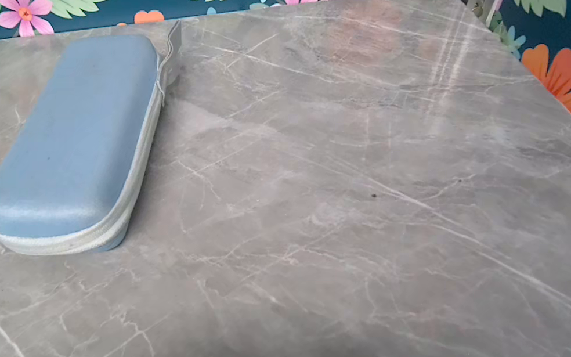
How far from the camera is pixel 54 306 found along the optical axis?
18.5 cm

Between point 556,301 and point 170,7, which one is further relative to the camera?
point 170,7

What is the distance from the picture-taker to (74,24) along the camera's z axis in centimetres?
40.2

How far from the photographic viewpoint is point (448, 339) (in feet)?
0.640

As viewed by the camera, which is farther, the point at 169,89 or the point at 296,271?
the point at 169,89

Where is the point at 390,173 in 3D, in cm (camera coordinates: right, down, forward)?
(6.3, -0.2, 26.7)

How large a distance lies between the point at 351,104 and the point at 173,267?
180 millimetres

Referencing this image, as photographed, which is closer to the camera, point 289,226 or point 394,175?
point 289,226

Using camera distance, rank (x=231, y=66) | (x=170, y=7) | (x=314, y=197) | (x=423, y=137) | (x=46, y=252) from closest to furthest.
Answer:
(x=46, y=252), (x=314, y=197), (x=423, y=137), (x=231, y=66), (x=170, y=7)

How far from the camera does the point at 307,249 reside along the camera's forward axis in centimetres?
22.2

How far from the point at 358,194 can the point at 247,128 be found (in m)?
0.092

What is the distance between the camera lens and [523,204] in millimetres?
256

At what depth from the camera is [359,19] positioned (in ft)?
1.356

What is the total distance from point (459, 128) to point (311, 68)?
0.121 metres

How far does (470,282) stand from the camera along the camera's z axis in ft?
0.710

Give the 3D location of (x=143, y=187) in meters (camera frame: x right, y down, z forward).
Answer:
(-0.094, 0.005, 0.245)

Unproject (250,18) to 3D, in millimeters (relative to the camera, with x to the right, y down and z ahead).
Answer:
(-39, -153, 416)

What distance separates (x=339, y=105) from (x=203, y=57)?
134mm

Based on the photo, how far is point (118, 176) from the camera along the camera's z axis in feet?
0.688

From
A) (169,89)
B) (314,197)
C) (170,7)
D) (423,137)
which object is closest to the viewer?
(314,197)

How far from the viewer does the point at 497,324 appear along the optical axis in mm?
202

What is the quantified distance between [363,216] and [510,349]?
3.49 inches

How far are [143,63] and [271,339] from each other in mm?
202
